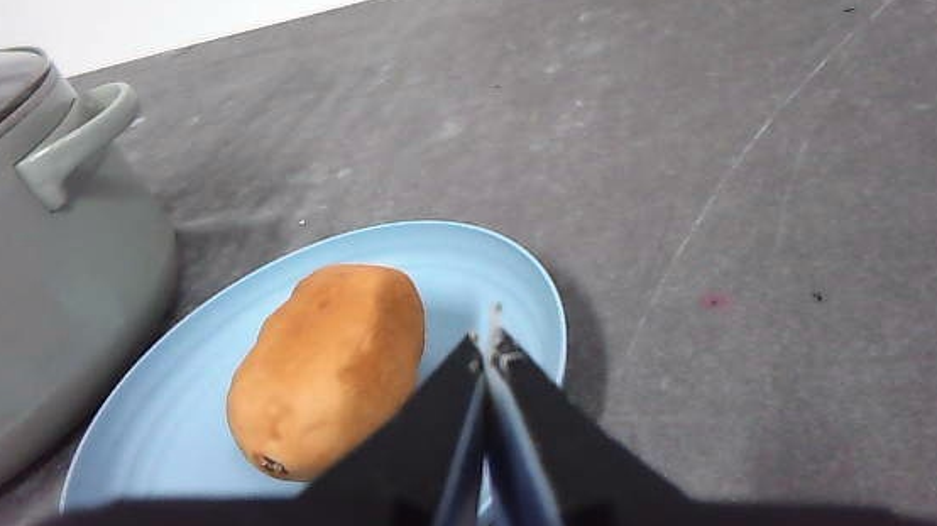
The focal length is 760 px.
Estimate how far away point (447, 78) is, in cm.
57.2
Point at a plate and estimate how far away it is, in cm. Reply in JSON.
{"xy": [158, 438], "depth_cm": 31.8}
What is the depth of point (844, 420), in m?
0.243
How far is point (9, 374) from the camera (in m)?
0.308
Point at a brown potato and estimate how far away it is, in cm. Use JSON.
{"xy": [327, 374], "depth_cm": 25.7}
